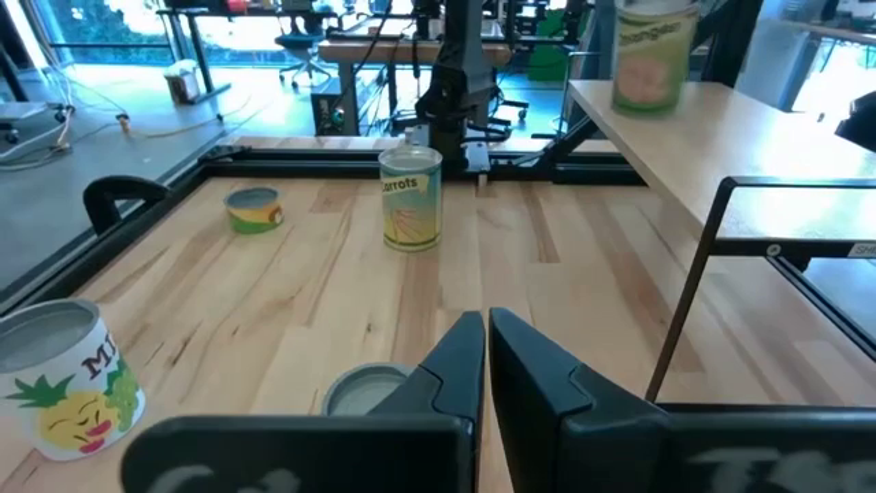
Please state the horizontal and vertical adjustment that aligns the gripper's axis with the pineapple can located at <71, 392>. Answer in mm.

Shift 233mm left and 114mm down.

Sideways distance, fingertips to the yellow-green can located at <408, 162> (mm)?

Close to 47mm left.

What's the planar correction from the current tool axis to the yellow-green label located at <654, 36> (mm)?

It's 181mm right and 102mm up.

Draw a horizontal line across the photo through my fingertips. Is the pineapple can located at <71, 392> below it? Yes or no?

Yes.

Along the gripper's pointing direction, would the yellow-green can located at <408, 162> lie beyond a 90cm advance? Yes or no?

No.

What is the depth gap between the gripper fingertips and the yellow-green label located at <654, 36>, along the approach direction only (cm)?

34.5cm more.

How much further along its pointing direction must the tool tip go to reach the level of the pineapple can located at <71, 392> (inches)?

That'd be 4.8in.

